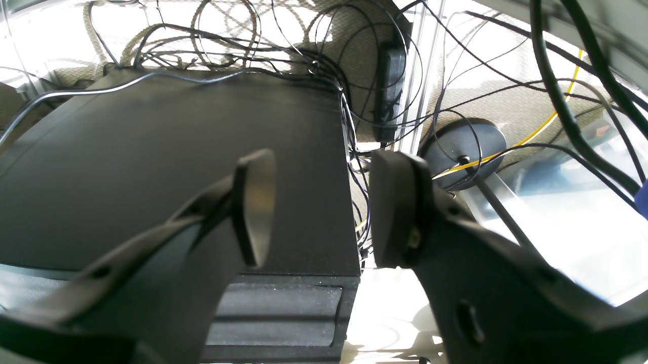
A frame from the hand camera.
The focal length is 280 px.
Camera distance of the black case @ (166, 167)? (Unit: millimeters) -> 336 millimeters.
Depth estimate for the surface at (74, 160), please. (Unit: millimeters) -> 335 millimeters.
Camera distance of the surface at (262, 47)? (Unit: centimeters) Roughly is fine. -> 57 centimeters.
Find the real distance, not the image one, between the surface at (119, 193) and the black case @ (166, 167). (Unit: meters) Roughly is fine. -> 0.06 meters.
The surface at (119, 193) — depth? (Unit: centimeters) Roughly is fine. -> 30 centimeters.
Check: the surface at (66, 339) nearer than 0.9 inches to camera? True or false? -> False.
